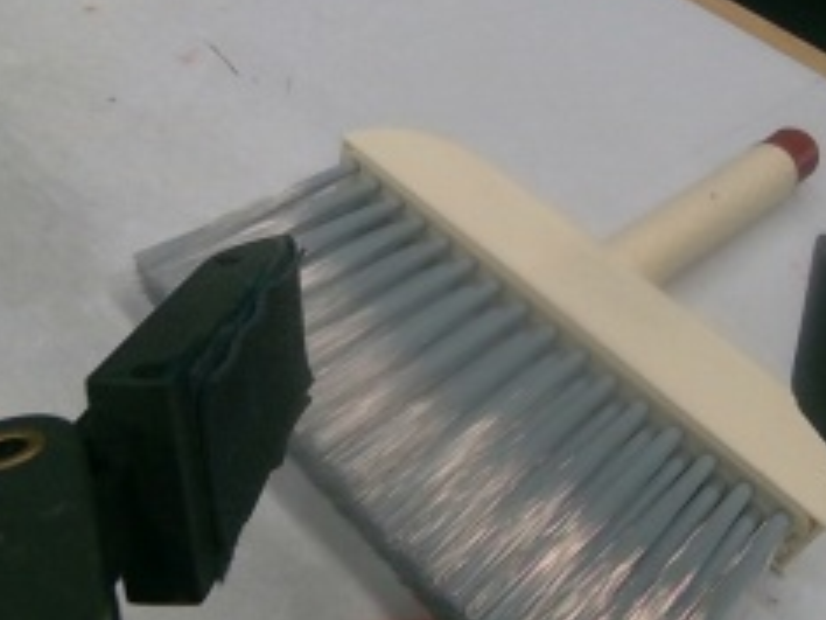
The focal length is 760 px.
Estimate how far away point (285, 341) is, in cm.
9.1
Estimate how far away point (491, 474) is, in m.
0.159
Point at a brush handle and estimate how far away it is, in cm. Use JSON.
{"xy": [708, 215], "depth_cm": 24.4}
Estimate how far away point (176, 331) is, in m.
0.075
